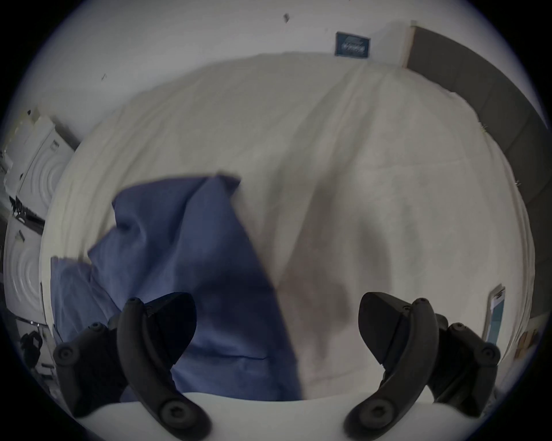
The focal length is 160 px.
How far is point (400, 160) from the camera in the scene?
130 millimetres

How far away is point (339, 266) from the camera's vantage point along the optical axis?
100 millimetres

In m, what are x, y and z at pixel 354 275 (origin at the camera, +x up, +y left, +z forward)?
(-0.037, -0.052, 0.098)

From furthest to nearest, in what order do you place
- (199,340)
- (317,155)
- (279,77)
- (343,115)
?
1. (279,77)
2. (343,115)
3. (317,155)
4. (199,340)

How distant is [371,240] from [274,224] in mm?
71

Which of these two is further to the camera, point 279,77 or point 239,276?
point 279,77

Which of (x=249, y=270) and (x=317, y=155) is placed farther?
(x=317, y=155)

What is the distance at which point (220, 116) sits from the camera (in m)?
0.178

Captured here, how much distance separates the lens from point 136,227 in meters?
0.109

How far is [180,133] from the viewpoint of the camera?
173 mm

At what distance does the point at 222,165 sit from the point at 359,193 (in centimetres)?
12.2

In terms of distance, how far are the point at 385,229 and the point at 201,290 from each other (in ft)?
0.450

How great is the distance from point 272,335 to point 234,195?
10.5 centimetres

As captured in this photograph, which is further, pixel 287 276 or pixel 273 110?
pixel 273 110

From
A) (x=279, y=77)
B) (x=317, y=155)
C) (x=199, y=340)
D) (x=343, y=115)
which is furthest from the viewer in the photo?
(x=279, y=77)

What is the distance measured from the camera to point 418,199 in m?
0.113

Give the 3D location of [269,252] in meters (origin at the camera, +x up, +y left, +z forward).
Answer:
(-0.021, 0.004, 0.107)

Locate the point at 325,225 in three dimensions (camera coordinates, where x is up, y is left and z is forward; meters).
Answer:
(-0.003, -0.035, 0.111)

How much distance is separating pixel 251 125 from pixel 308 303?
0.179 m

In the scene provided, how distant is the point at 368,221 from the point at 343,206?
22 mm

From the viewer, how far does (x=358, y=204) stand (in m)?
0.115

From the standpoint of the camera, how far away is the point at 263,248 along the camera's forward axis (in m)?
0.108

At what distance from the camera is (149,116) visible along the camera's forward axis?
231 mm
